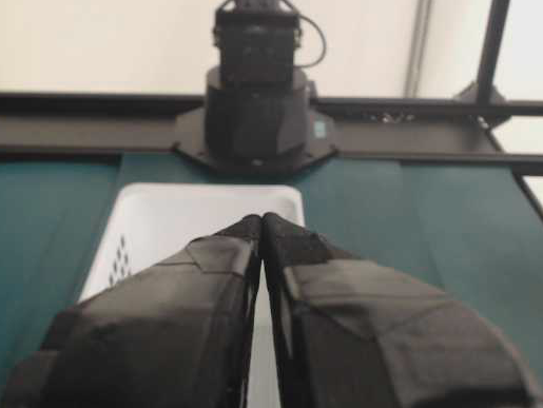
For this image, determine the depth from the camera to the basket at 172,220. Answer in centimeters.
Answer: 52.2 centimeters
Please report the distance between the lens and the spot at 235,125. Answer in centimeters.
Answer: 72.8 centimeters
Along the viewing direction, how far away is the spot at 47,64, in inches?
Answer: 53.3 inches
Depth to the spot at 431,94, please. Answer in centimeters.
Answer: 132.3 centimeters
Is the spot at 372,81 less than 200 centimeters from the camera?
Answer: yes
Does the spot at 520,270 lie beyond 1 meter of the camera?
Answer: no
